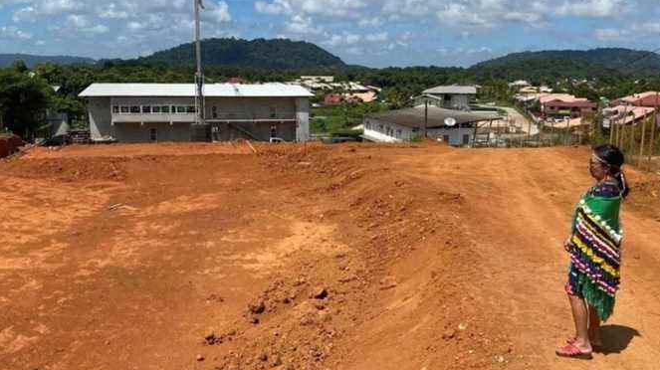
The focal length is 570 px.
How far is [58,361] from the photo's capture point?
647 centimetres

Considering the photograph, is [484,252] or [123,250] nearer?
[484,252]

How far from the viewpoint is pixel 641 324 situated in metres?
5.27

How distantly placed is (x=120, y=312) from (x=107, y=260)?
91.7 inches

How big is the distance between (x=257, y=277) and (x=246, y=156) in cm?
1067

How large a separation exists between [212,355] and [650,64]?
161 ft

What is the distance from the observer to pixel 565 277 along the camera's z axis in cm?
661

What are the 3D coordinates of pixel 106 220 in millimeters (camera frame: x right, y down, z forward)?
(-4889, 771, 12361)

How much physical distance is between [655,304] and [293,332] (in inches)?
152

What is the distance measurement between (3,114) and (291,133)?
19.2m

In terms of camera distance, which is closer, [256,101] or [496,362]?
[496,362]

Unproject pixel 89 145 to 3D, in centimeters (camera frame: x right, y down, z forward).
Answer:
(-937, -153, 2195)

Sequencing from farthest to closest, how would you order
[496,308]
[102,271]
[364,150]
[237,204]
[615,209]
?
1. [364,150]
2. [237,204]
3. [102,271]
4. [496,308]
5. [615,209]

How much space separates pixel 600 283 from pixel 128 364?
4.94m

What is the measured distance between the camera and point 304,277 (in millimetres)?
8780

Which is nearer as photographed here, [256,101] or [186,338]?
[186,338]

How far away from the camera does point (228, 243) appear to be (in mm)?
10800

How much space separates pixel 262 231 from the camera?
37.8 ft

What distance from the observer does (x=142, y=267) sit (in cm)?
948

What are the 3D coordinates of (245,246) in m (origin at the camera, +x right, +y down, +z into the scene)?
(-1.58, 1.14, 10.62)

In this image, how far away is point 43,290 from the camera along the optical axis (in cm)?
839

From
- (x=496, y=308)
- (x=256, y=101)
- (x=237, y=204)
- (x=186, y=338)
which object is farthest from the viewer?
(x=256, y=101)

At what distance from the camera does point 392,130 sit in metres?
41.4
